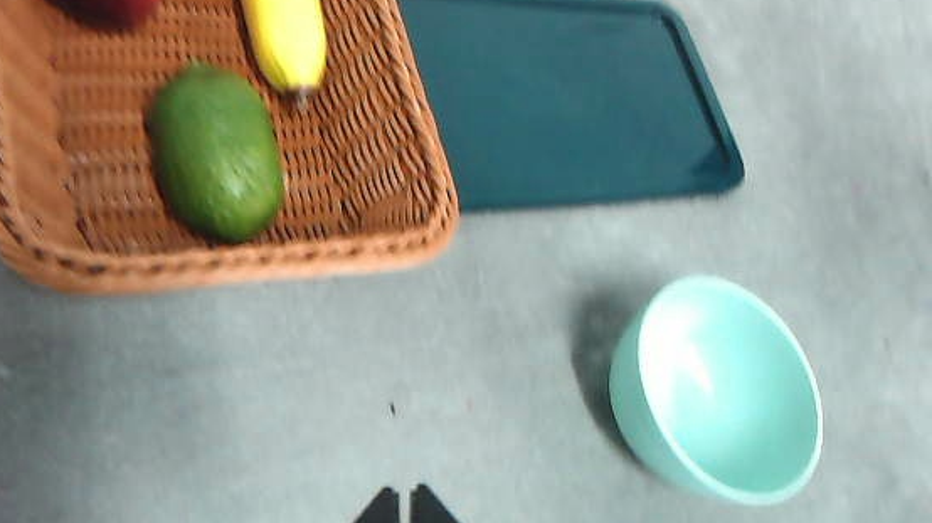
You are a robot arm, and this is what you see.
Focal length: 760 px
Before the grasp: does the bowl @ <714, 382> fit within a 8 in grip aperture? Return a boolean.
True

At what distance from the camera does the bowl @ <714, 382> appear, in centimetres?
~47.0 cm

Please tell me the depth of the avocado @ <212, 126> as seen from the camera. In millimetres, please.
~320 mm

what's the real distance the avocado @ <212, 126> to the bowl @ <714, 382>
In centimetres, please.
~33.0 cm

